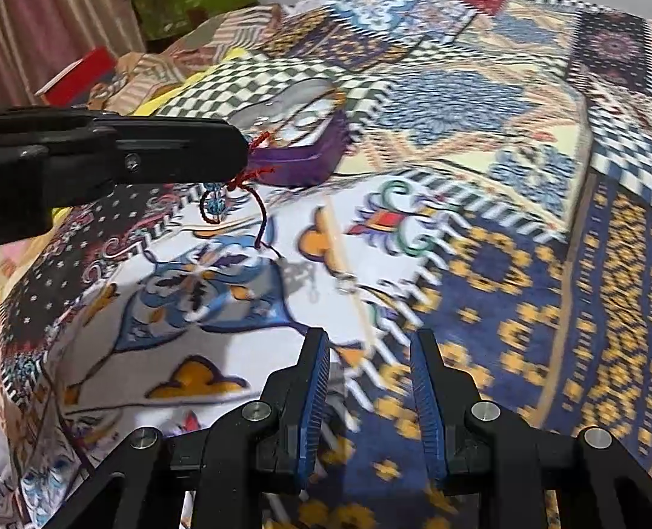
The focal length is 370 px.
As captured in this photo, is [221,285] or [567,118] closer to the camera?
[221,285]

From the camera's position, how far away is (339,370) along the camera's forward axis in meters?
0.140

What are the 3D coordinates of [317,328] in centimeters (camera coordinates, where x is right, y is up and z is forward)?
(-0.3, -2.0, 11.7)

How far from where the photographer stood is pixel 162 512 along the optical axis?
56 mm

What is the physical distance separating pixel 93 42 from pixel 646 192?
2.018 meters

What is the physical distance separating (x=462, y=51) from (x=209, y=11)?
1.355 m

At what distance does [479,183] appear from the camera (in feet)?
0.615

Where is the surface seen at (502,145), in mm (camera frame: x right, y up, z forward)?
(109, 74, 207)

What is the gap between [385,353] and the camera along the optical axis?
0.141 metres

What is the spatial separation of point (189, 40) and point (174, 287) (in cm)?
113.1

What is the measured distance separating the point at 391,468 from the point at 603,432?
6.6cm

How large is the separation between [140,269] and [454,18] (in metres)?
0.560

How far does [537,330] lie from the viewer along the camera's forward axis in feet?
0.440

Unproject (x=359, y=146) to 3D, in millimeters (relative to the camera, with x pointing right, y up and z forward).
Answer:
(24, 88, 271)

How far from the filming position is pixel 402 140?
0.263 meters

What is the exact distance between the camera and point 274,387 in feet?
0.298

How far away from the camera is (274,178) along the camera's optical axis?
0.263 m

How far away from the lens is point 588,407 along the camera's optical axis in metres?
0.112

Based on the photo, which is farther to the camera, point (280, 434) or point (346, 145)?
point (346, 145)

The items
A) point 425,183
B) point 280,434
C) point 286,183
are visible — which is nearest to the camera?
point 280,434

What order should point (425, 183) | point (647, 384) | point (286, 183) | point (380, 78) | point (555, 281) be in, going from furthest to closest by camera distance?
1. point (380, 78)
2. point (286, 183)
3. point (425, 183)
4. point (555, 281)
5. point (647, 384)

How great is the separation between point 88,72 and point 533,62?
4.128ft

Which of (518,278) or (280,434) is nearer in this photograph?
(280,434)
